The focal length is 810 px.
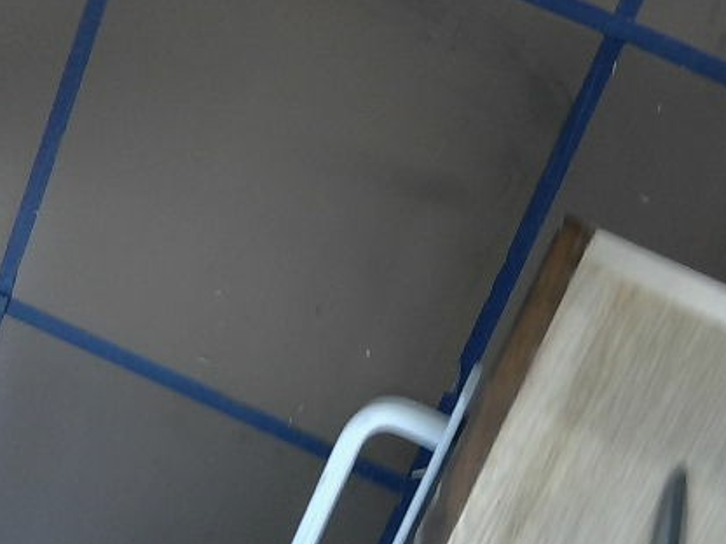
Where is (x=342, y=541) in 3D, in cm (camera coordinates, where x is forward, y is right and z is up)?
(41.8, -1.1, -14.2)

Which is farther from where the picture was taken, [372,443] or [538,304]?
[372,443]

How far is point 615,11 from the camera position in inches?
14.92

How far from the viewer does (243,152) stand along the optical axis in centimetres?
40.7

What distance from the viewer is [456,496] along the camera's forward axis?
0.736 feet

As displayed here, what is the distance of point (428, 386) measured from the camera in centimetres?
40.5

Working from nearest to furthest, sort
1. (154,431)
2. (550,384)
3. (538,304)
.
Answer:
(538,304) → (550,384) → (154,431)

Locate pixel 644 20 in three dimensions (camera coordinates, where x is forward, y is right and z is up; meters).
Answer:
(0.378, 0.130, 0.116)

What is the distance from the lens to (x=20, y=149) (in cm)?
42.2

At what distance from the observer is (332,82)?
399 millimetres

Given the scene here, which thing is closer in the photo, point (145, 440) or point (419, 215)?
point (419, 215)

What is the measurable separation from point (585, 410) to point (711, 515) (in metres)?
0.056

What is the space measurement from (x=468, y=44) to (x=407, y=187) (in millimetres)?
72

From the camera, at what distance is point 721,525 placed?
27.1cm

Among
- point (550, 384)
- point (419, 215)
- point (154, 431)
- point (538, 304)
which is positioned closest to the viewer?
point (538, 304)

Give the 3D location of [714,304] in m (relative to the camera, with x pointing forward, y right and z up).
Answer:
(0.222, 0.098, -0.009)

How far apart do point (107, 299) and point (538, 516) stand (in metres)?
0.251

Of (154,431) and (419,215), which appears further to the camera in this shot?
(154,431)

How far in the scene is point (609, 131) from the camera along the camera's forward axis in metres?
0.384

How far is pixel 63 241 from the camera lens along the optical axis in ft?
1.388

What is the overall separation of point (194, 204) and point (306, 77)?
8.4 cm

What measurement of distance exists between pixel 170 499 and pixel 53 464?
0.218 feet

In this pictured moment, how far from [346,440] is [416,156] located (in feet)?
0.590
